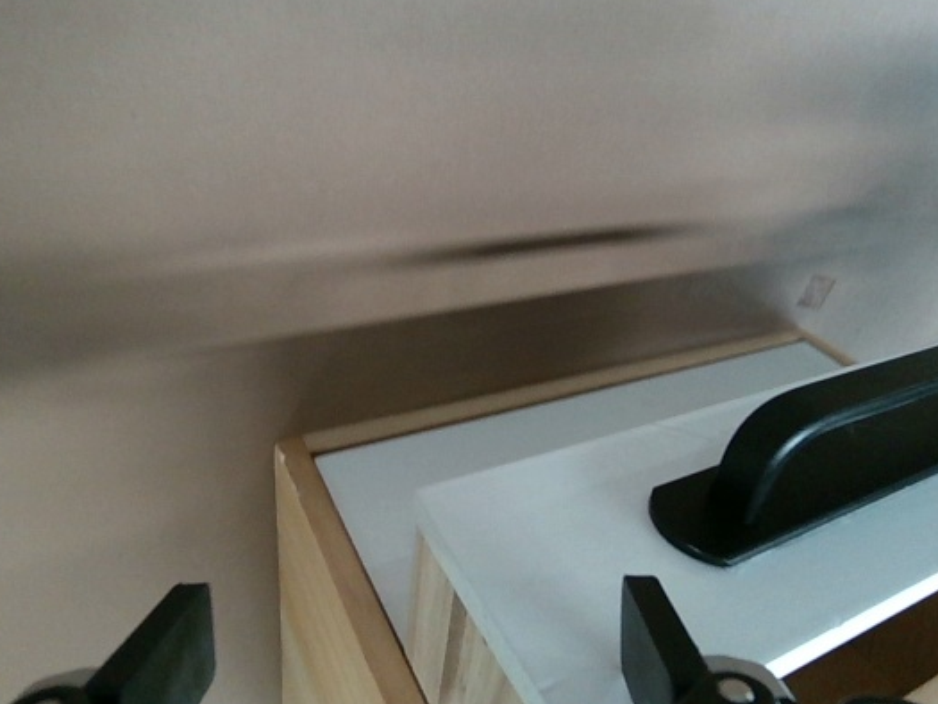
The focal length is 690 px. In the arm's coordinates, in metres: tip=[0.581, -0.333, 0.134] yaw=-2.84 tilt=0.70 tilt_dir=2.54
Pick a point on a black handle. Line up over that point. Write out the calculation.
Black handle: pixel (853, 449)
Going straight down, the gripper lands at: (266, 305)
Gap right in the picture ≈ 0.148 m
Gap up in the picture ≈ -0.016 m
Picture right, in the arm's axes = (cos(yaw), sin(yaw)) = (cos(-2.84), sin(-2.84)) = (-0.955, -0.297)
Picture up, in the arm's axes = (-sin(yaw), cos(yaw)) = (0.297, -0.955)
Move = gap right × picture right + gap up × picture up = 0.148 × (-0.955, -0.297) + (-0.016) × (0.297, -0.955) = (-0.146, -0.029) m
New position = tip + move = (0.581, -0.333) + (-0.146, -0.029) = (0.435, -0.362) m
Distance to move = √((-0.146)² + (-0.029)²) = 0.149 m
Lined up to begin with (within 0.02 m)? 0.149 ≥ 0.02, so no
